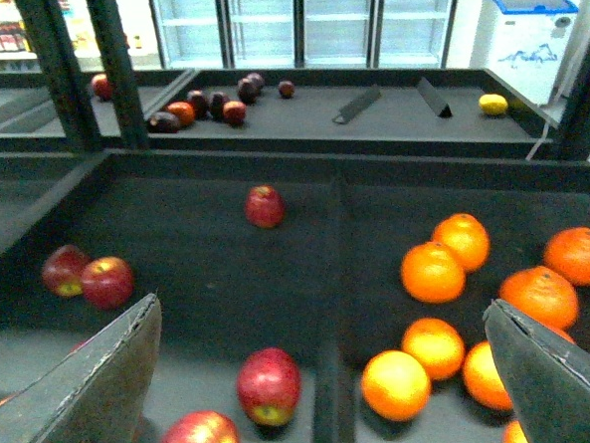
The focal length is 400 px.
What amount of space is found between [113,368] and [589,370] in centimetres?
9.0

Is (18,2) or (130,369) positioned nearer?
(130,369)

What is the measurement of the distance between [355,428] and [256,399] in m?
0.125

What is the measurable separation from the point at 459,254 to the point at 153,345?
638 mm

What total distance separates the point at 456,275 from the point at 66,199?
784 millimetres

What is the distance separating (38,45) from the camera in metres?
0.887

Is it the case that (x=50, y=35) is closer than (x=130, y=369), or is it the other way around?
(x=130, y=369)

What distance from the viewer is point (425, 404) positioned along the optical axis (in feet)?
1.533

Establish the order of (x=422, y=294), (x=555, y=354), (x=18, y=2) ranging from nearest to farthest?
(x=555, y=354) < (x=422, y=294) < (x=18, y=2)

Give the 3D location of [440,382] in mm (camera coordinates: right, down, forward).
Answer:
(189, 210, 514)

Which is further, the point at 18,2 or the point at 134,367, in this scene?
the point at 18,2

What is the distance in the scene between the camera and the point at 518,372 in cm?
8.8

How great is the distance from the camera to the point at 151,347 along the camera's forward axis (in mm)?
93

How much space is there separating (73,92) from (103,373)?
1.095 metres

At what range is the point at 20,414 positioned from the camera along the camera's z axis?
0.202ft

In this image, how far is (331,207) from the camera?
0.806 meters

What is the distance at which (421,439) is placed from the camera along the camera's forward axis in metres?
0.457

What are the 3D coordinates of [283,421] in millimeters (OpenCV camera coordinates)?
(-14, 233, 458)

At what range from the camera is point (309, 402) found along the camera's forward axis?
50.4cm

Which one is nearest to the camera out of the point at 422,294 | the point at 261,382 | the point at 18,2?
the point at 261,382

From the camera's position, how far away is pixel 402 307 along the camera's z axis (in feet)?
2.091

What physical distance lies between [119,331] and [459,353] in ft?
1.690

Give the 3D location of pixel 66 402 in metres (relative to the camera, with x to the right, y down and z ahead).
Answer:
(-0.038, 0.030, 0.064)
